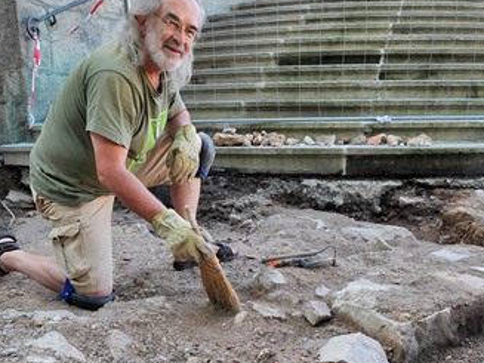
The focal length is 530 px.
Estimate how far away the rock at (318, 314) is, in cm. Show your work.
Edges: (302, 312), (331, 312)
True size ≈ 12.2 cm
Size in the image = 331 − 302 = 29 px
Depth = focal length × true size ÷ size in the image = 530 × 12.2 ÷ 29 = 223.0 cm
